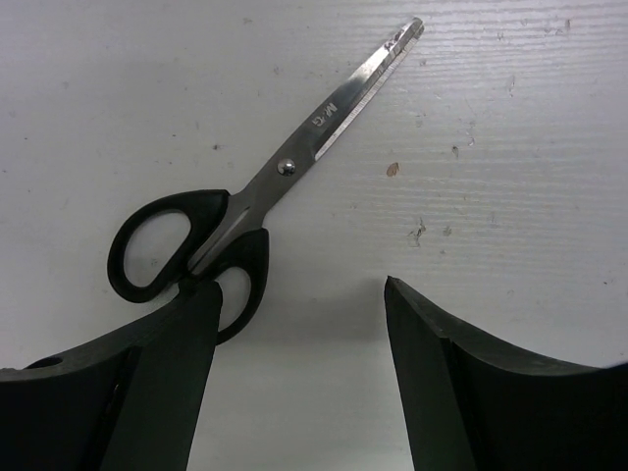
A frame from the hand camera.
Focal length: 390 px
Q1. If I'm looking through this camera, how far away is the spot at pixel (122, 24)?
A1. about 0.148 m

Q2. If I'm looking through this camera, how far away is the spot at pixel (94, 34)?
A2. about 0.150 m

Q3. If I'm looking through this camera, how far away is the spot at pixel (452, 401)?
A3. about 0.075 m

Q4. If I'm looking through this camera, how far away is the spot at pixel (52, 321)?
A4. about 0.175 m

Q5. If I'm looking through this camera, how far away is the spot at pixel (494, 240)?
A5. about 0.153 m

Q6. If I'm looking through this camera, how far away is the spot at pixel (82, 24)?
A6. about 0.149 m

